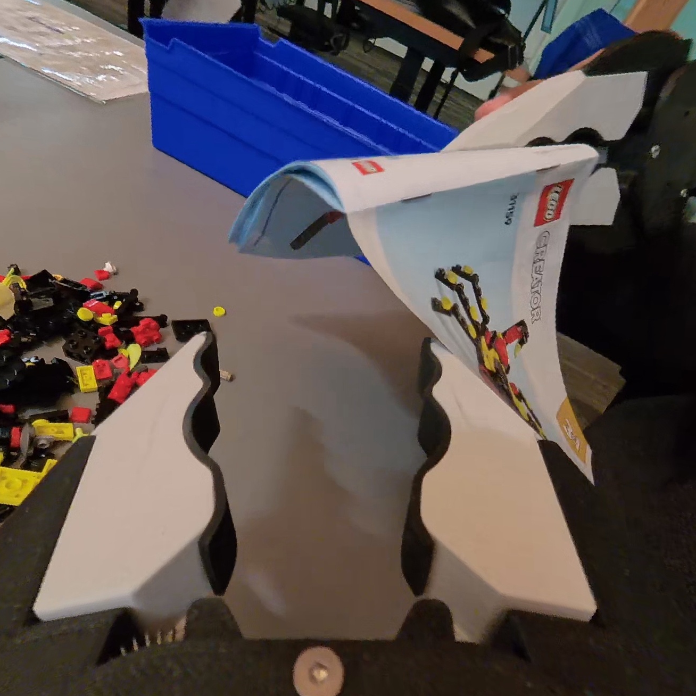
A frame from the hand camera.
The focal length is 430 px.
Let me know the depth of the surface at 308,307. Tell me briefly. 354 millimetres or so.
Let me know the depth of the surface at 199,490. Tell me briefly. 75 millimetres or so.
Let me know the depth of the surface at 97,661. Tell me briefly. 50 millimetres or so.
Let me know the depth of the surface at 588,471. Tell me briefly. 210 millimetres or so.
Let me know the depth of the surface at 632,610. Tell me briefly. 60 millimetres or so.
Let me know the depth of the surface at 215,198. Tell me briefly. 423 millimetres or so.
